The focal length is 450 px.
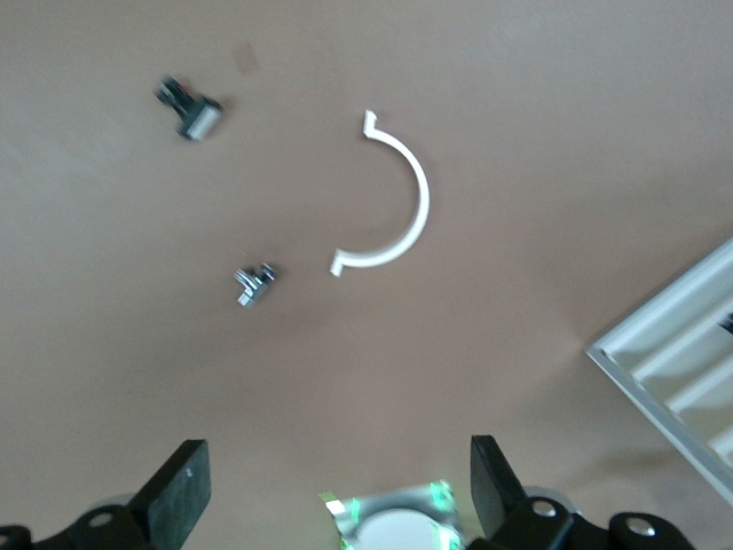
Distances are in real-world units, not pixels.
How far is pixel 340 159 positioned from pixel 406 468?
45.8 centimetres

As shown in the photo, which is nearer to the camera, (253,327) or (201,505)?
(201,505)

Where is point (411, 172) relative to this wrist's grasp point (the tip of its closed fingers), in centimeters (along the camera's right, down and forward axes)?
(5.9, -18.8, 35.6)

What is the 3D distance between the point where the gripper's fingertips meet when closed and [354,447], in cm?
52.3

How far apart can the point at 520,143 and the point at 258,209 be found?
1.041 feet

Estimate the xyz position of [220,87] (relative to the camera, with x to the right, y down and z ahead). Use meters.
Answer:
(-0.165, -0.212, 0.486)

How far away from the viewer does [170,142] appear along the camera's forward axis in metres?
0.505

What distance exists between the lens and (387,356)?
0.602 metres

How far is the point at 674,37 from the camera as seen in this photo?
476 millimetres

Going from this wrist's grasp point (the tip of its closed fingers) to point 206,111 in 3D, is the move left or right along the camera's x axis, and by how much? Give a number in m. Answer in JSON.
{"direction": "left", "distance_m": 0.165}

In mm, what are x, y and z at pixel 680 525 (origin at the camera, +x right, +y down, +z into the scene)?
(500, 394, 709)

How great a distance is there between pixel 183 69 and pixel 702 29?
1.841 ft

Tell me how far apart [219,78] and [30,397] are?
0.511 metres

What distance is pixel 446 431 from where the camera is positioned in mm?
645

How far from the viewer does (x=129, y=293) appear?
56.7 cm

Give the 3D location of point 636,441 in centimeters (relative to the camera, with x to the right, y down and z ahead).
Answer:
(39.6, 24.1, 65.4)

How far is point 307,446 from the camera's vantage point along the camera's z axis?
0.651m

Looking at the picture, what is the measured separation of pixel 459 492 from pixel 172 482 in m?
0.653

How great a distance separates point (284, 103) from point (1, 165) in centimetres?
33.9

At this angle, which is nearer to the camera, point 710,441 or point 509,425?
point 710,441

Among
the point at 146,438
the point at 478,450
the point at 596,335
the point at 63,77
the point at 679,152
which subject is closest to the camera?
the point at 478,450

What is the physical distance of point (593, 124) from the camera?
0.505 meters

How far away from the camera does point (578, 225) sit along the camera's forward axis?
0.544 meters

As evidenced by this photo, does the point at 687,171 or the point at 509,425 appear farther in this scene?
the point at 509,425

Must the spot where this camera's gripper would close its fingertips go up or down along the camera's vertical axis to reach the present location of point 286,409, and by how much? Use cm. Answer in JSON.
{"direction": "down", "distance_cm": 12.2}

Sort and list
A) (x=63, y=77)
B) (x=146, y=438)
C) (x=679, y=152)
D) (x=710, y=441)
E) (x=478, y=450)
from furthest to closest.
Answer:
(x=146, y=438) > (x=679, y=152) > (x=63, y=77) > (x=710, y=441) > (x=478, y=450)

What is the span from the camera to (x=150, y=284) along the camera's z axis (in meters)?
0.563
